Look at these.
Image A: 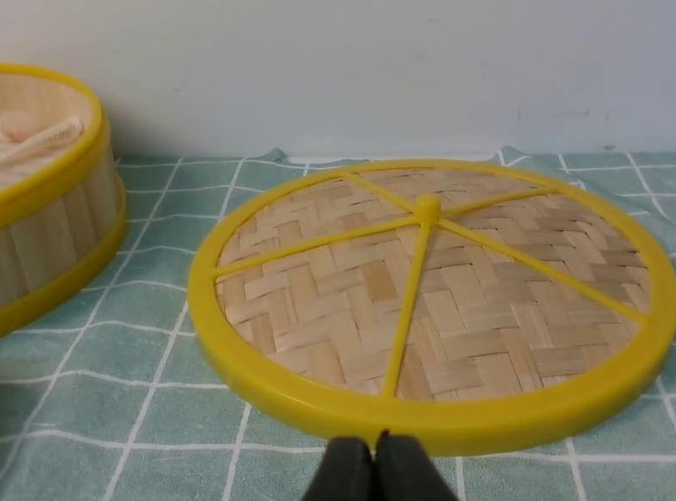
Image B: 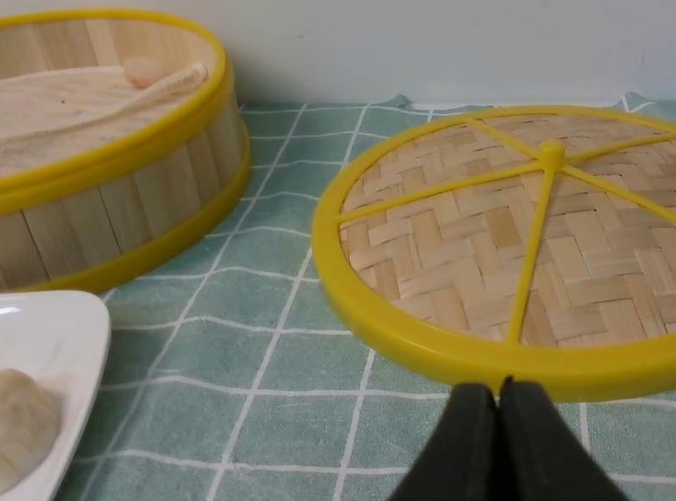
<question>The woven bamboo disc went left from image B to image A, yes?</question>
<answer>yes</answer>
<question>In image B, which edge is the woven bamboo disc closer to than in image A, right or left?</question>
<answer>right</answer>
